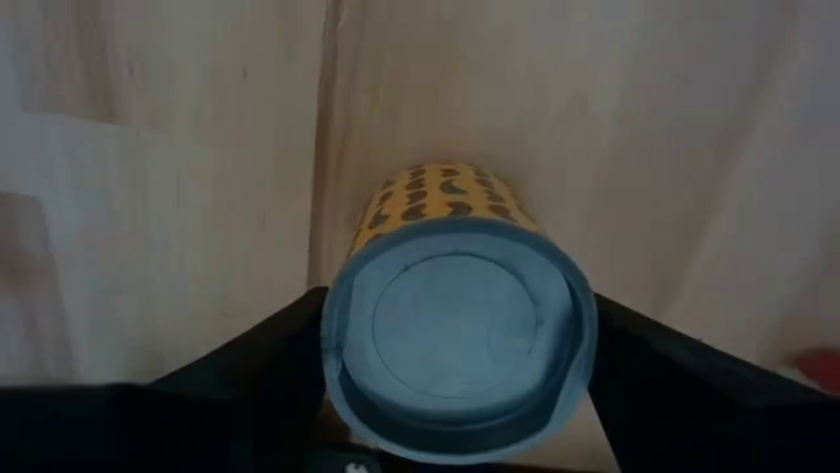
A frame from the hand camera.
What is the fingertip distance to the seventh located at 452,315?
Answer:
1.2cm.
